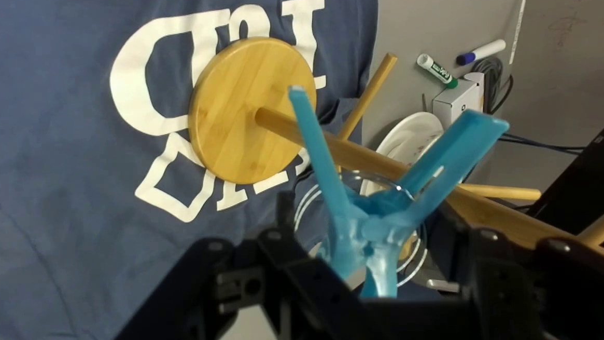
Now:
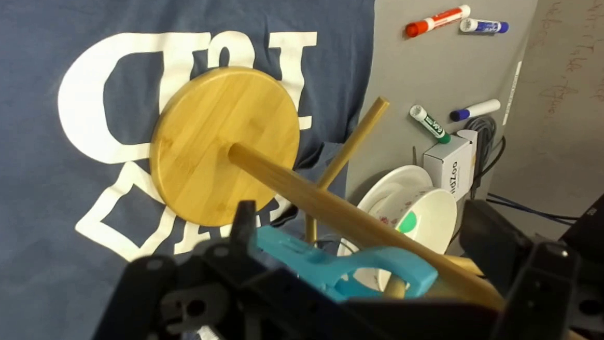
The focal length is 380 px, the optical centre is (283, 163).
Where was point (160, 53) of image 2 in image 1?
[189, 33]
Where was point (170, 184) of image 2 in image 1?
[209, 149]
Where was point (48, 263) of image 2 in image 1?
[116, 225]
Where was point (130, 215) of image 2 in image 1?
[178, 179]
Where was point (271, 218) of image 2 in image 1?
[297, 172]
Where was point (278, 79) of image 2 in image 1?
[293, 44]
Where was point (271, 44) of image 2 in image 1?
[284, 12]
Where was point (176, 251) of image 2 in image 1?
[218, 208]
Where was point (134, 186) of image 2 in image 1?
[179, 153]
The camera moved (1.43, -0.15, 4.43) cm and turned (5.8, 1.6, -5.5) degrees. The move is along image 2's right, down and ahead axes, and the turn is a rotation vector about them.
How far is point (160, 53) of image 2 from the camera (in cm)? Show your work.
In image 1: (189, 33)
Lens distortion: small
Corrected for the turn = (189, 33) rotated by (-5.8, -1.6, 5.5) degrees = (191, 65)
Parallax in x = 191 − 160 = 31 px
Pixels from centre = 191 − 283 = -92 px
Depth = (focal length × move right − pixels from centre × move ahead) / parallax = (380 × 1.43 − (-92) × 4.43) / 31 = (543.4 − (-407.56)) / 31 = 950.96 / 31 = 30.7 cm
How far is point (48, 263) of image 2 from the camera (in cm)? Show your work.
In image 1: (116, 225)
Lens distortion: small
Corrected for the turn = (116, 225) rotated by (-5.8, -1.6, 5.5) degrees = (92, 249)
Parallax in x = 92 − 48 = 44 px
Pixels from centre = 92 − 283 = -191 px
Depth = (focal length × move right − pixels from centre × move ahead) / parallax = (380 × 1.43 − (-191) × 4.43) / 44 = (543.4 − (-846.13)) / 44 = 1389.53 / 44 = 31.6 cm
